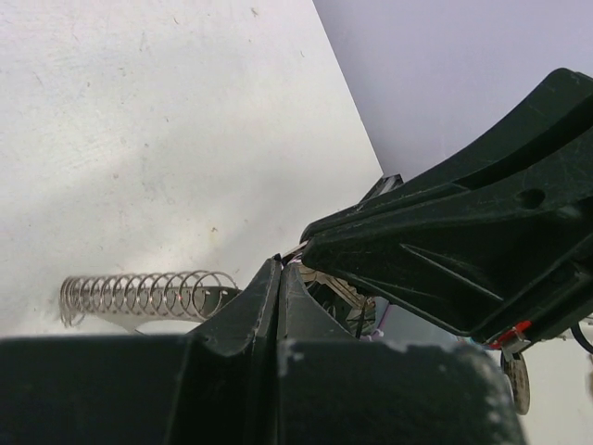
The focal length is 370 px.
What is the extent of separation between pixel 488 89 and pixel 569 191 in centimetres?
58.0

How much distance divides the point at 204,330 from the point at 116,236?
249 millimetres

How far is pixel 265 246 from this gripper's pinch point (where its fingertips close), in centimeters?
27.7

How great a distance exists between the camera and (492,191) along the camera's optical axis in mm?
127

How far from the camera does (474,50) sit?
58.1 cm

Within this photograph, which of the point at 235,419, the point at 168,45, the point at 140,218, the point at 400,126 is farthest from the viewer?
the point at 400,126

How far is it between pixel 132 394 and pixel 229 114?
41.6 centimetres

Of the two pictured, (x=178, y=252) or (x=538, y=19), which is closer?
(x=178, y=252)

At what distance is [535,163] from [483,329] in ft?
0.226

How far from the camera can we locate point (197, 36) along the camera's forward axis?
0.401 meters

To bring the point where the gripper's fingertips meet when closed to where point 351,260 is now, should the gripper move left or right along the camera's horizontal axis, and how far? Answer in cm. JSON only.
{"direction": "right", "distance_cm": 2.7}

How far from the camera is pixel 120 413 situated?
0.030m

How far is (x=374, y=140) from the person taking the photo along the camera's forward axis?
73.4 cm

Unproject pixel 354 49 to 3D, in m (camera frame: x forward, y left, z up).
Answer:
(0.668, -0.110, 0.326)

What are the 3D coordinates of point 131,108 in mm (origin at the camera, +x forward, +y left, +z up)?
(325, 147, 106)

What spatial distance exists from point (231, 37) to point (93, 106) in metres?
0.214

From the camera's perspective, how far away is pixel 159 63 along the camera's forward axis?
35.6 centimetres

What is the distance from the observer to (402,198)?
14.1 centimetres

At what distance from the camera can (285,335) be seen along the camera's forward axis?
76mm

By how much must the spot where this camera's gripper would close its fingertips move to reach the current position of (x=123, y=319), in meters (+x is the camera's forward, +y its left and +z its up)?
(0.134, 0.129, -0.055)

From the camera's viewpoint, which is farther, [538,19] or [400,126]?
[400,126]

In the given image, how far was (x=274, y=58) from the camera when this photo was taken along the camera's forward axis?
19.80 inches

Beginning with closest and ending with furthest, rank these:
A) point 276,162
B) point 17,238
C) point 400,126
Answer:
point 17,238, point 276,162, point 400,126

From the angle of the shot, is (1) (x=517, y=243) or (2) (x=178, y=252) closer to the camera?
(1) (x=517, y=243)

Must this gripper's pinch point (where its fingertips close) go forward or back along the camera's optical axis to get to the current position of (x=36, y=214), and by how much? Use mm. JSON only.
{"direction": "forward", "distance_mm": 105}

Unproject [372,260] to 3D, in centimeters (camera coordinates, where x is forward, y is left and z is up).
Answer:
(14.1, -3.0, -1.3)

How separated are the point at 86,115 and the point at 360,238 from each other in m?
0.268
